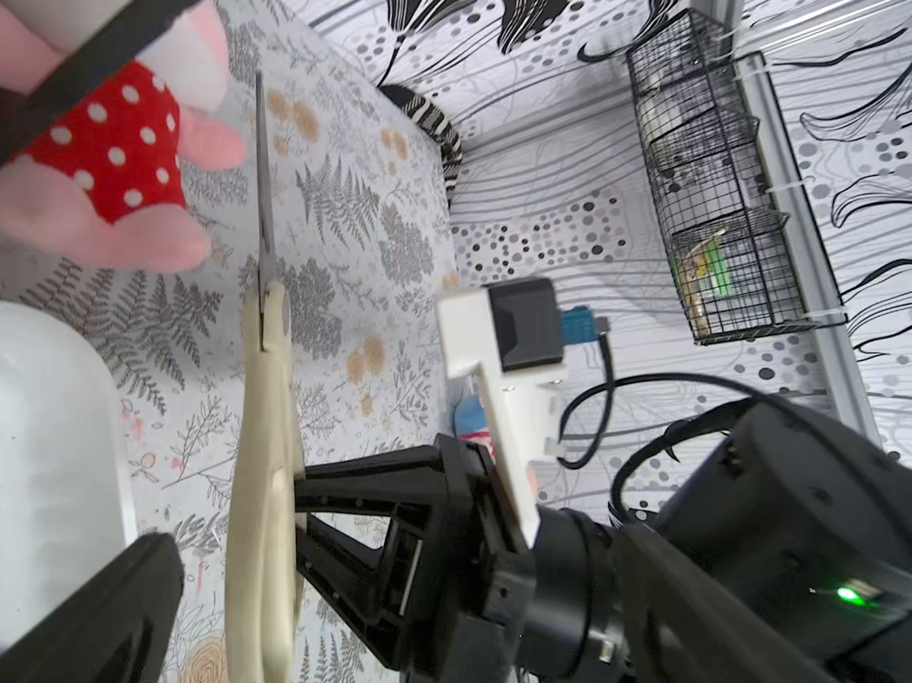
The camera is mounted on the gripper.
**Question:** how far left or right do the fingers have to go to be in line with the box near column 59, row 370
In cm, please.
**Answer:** 14.1cm to the left

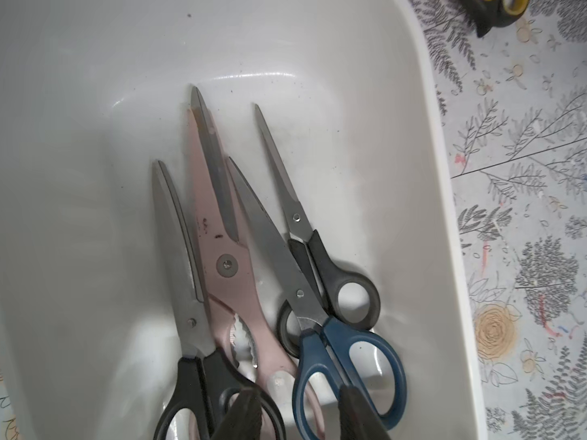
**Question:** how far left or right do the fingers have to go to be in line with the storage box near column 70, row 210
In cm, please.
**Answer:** 10.0cm to the left

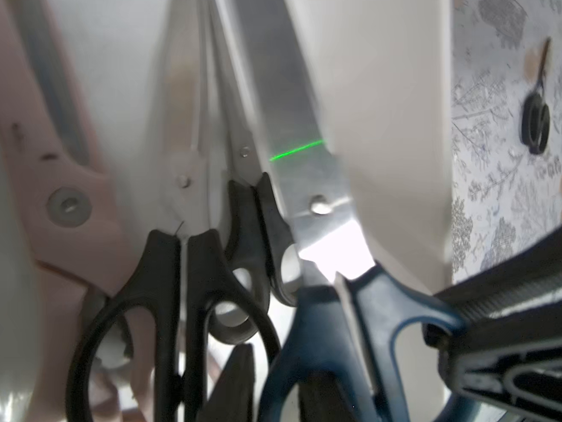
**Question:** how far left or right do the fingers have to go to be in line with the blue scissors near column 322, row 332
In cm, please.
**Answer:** 1.2cm to the right

